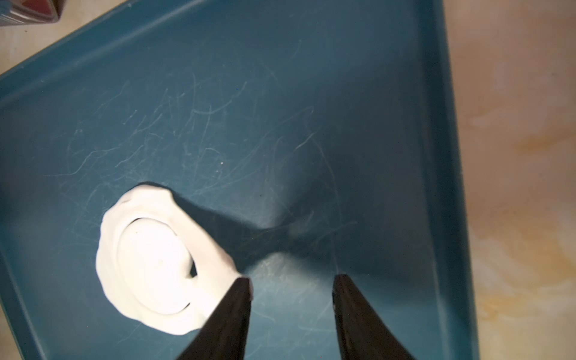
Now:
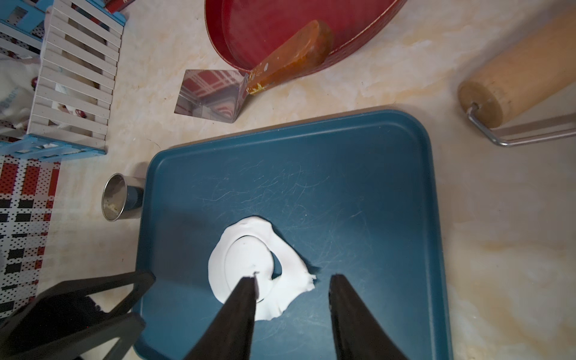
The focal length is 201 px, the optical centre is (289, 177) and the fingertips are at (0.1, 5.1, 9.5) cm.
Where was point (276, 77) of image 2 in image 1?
out of view
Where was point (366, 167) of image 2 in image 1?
[310, 44]
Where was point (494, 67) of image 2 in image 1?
out of view
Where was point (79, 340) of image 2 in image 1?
out of view
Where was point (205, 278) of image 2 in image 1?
[100, 292]
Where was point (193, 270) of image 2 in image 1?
[81, 285]
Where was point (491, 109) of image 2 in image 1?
out of view
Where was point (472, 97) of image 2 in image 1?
out of view
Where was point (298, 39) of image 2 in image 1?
out of view
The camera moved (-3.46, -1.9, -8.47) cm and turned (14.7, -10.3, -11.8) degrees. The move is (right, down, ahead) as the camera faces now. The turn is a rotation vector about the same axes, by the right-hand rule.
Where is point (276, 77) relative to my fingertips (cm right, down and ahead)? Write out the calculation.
Same point in image 1: out of view, so can't triangulate
Estimated depth ≈ 16.4 cm
Right of the camera ≈ -1.1 cm
Down from the camera ≈ -7.6 cm
From the fingertips = (right, down, depth) − fingertips = (-1.1, -7.6, 16.4) − (0.1, 5.1, 9.5) = (-1.2, -12.7, 6.9) cm
If I closed now, would that point be between the fingertips? no
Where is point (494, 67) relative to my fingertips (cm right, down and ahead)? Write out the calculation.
Same point in image 1: out of view, so can't triangulate
Estimated depth ≈ 13.3 cm
Right of the camera ≈ 13.6 cm
Down from the camera ≈ -6.8 cm
From the fingertips = (right, down, depth) − fingertips = (13.6, -6.8, 13.3) − (0.1, 5.1, 9.5) = (13.5, -11.9, 3.8) cm
If I closed now, would that point be between the fingertips? no
